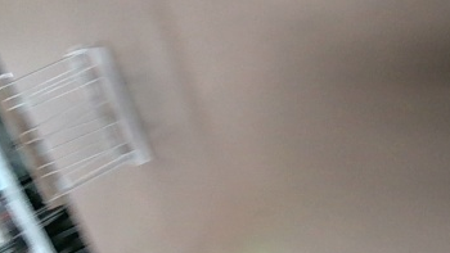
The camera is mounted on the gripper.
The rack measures 8.8 inches across.
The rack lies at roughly 37.7 inches from the camera.
